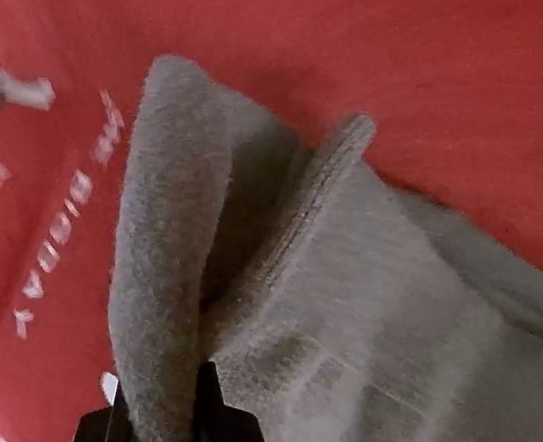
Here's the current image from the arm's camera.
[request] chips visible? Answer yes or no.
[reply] no
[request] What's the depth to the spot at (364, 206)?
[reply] 16.4 centimeters
